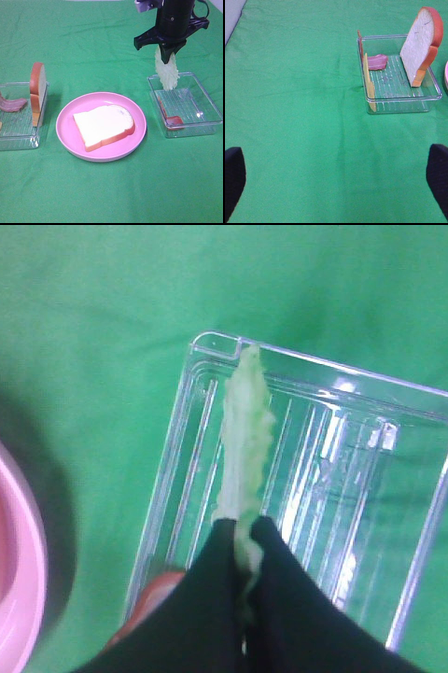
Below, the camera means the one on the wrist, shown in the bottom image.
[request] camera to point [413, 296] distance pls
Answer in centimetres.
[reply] Roughly 24.5 cm
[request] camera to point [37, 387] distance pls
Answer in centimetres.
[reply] Roughly 23.2 cm
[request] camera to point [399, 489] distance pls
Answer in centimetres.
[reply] Roughly 26.5 cm
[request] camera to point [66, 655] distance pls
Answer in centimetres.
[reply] Roughly 26.2 cm
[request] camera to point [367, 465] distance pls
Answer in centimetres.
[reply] Roughly 26.0 cm
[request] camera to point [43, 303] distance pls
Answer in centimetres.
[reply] Roughly 22.4 cm
